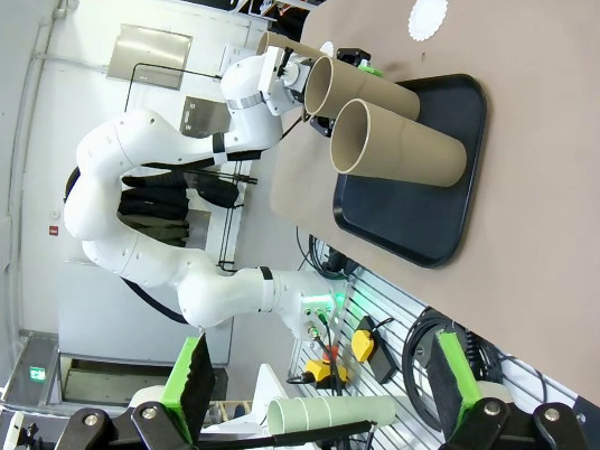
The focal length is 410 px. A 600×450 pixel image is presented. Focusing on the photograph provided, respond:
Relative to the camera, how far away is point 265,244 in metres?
3.626

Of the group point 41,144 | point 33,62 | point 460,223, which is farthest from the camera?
point 41,144

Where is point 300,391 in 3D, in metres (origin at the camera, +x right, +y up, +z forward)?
(0.000, -0.499, 1.147)

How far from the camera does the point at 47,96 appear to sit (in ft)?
11.653

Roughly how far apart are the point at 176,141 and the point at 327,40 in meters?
0.451

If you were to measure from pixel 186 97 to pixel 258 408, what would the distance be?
355.1 cm

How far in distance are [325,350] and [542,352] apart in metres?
0.643

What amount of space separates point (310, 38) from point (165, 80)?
3375mm

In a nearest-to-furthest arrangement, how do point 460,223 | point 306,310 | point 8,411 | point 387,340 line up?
point 460,223, point 387,340, point 306,310, point 8,411

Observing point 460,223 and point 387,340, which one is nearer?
point 460,223

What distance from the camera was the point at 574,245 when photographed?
33.2 centimetres

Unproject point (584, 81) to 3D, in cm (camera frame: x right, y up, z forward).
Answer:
(29.3, 15.0, 32.6)

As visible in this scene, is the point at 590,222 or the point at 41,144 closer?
the point at 590,222

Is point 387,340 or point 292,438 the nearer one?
point 292,438

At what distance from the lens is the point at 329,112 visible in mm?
544

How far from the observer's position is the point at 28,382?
11.318 ft

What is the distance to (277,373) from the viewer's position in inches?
126.70

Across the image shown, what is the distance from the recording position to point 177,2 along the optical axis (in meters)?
3.798

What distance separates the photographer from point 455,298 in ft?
1.568

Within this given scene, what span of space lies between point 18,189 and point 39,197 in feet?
0.991

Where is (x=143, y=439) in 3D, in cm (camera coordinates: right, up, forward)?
(-4.1, -5.5, 8.9)

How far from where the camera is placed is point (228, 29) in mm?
4037

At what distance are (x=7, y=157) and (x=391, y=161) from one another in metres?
4.021
